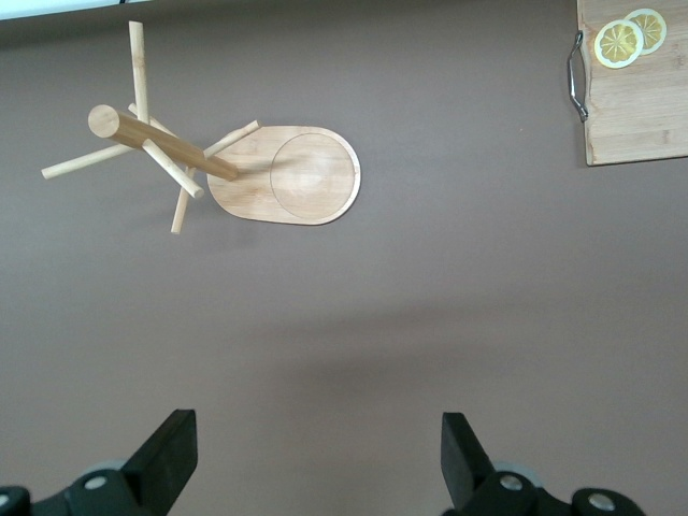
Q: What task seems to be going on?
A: unclear; nothing is being held
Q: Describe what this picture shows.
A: A gripper's two black fingers are open over a grey surface with a wooden mug tree on it and, in the top right corner, a wooden board with a metal handle and two lemon slices.
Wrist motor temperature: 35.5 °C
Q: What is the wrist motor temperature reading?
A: 35.5 °C
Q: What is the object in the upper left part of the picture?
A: a wooden mug tree
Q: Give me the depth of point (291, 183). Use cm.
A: about 58.6 cm
